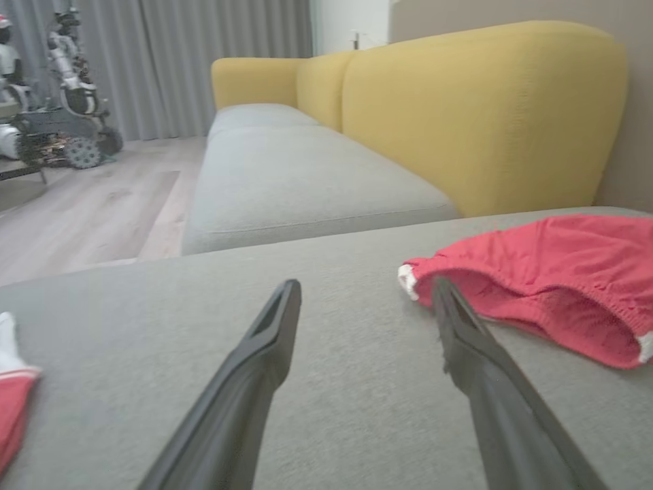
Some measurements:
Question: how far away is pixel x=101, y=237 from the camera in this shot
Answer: Roughly 1407 mm from the viewpoint.

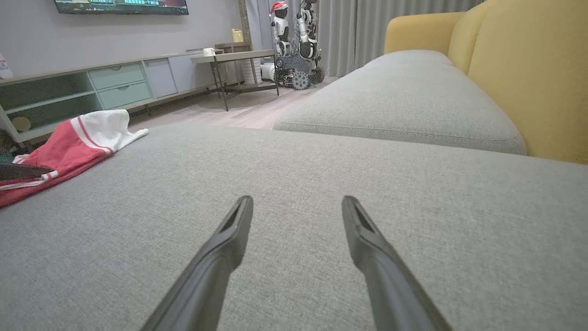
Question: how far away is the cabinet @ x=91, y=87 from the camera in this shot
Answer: Roughly 1610 mm from the viewpoint.

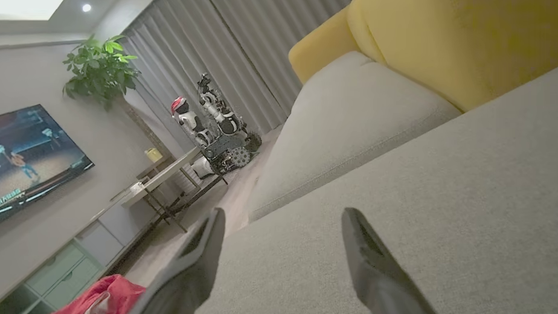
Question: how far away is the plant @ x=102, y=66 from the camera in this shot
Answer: Roughly 3285 mm from the viewpoint.

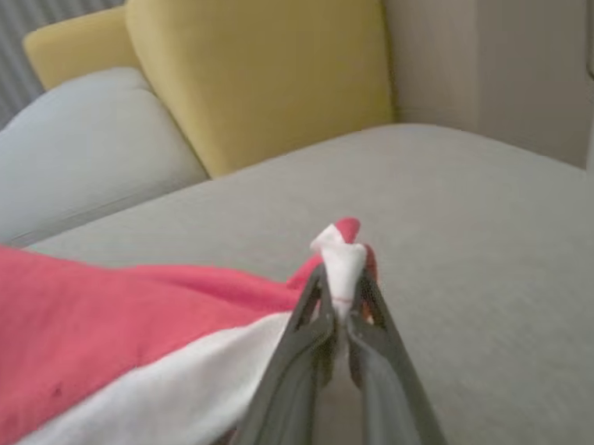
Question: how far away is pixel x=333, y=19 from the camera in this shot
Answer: Roughly 528 mm from the viewpoint.

